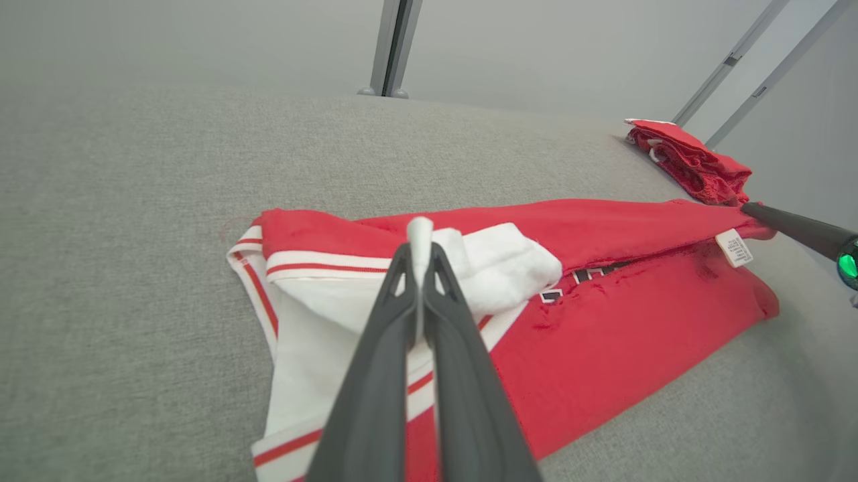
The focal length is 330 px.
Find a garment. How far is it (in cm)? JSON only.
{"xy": [707, 173], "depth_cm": 41.6}
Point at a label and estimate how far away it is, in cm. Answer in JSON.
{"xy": [728, 239], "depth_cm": 28.1}
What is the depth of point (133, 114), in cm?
26.0
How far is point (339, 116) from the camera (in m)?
0.33
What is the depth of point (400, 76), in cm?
69.9
